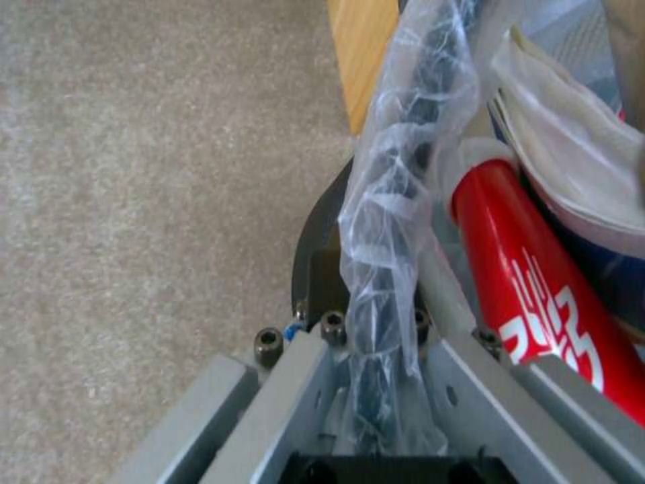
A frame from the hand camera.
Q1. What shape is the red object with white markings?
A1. It is long and rounded, like a cylinder.

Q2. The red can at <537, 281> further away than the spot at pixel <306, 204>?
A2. no

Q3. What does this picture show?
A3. A close view from above shows metal gripper parts around something wrapped in clear plastic, with a red container and other items on the right and a beige speckled surface on the left.

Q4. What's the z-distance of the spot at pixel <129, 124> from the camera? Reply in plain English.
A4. I'd say 40.1 cm.

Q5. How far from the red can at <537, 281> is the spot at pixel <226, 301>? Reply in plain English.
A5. Around 31.6 cm, point to point.

